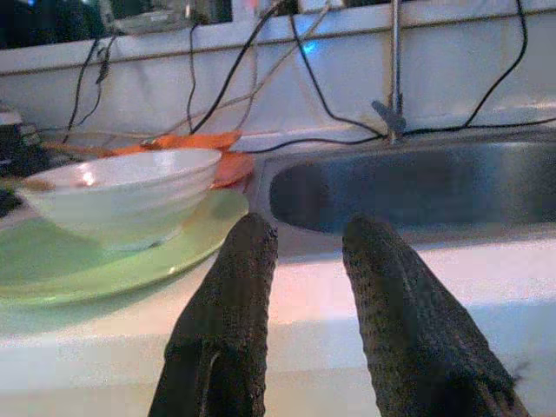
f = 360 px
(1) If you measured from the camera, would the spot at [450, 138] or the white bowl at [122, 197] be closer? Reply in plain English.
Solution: Of the spot at [450, 138] and the white bowl at [122, 197], nearest the camera position is the white bowl at [122, 197].
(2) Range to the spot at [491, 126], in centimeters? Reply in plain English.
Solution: In this image, the depth of the spot at [491, 126] is roughly 65.8 centimeters.
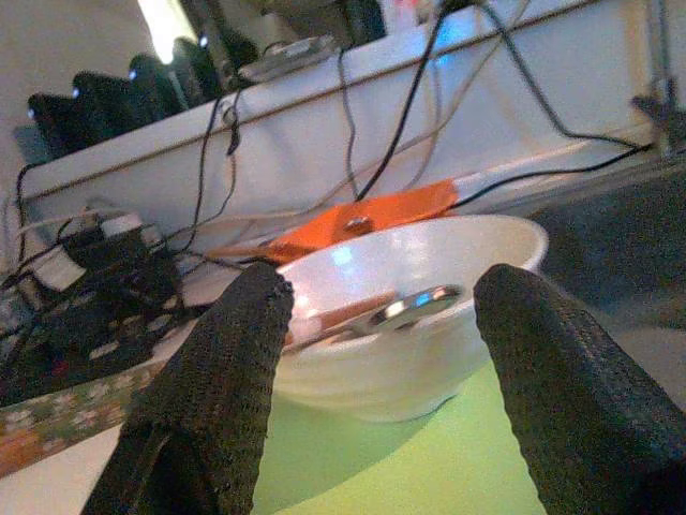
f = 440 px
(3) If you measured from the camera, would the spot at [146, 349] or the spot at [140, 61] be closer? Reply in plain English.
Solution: Of the spot at [146, 349] and the spot at [140, 61], nearest the camera position is the spot at [146, 349].
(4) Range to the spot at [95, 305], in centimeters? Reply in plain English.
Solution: In this image, the depth of the spot at [95, 305] is roughly 40.2 centimeters.
